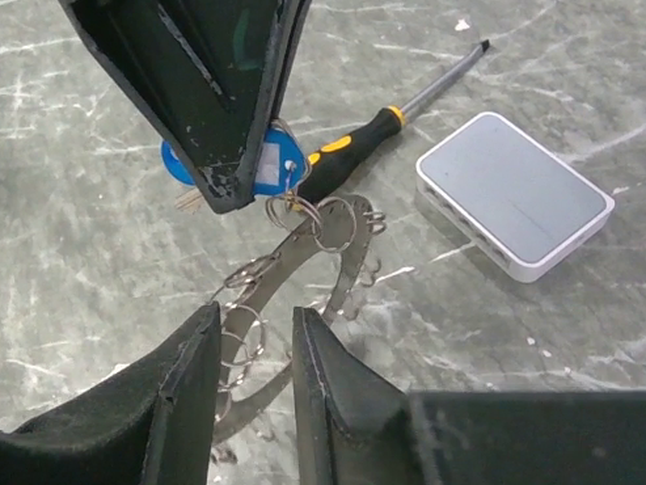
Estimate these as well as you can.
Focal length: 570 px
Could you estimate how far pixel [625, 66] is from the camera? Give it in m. 0.416 m
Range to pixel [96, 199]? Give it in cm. 43.9 cm
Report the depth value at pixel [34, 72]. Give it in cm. 52.5 cm
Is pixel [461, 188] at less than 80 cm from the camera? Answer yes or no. yes
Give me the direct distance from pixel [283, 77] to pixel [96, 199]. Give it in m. 0.313 m
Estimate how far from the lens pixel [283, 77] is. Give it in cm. 17.6 cm
